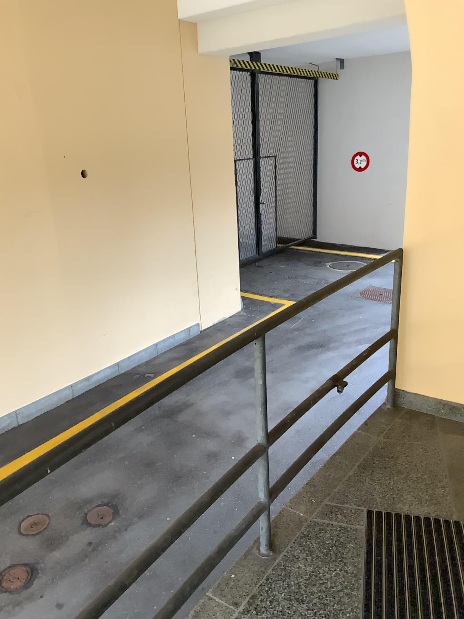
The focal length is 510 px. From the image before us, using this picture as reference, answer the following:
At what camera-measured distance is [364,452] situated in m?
2.61

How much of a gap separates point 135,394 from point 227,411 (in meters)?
3.64

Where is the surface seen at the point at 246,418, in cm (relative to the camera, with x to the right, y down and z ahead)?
(14, 105, 468)

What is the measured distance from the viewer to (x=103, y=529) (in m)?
3.41

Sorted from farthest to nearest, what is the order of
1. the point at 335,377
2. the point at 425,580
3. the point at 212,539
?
the point at 212,539
the point at 335,377
the point at 425,580

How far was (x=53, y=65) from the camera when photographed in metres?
4.52

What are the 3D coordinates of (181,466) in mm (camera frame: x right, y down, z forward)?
(-388, 1278, 4008)

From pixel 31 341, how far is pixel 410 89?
12.5 ft

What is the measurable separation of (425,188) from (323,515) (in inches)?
65.7

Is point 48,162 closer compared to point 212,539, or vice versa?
point 212,539

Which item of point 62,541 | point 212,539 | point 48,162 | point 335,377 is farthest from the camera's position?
point 48,162

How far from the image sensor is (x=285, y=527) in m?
2.10

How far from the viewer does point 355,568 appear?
189cm

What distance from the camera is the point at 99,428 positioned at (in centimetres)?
119

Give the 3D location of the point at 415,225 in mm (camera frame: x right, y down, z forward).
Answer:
(974, -410, 2711)

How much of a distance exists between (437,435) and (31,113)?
4046mm

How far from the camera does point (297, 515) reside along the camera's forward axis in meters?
2.17

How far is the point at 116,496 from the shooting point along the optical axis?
3.74 meters

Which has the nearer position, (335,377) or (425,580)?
(425,580)

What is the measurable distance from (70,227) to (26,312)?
90 centimetres

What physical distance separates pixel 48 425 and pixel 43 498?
3.69ft

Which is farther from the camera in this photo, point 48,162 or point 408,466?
point 48,162

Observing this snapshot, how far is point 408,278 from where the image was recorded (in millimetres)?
2793
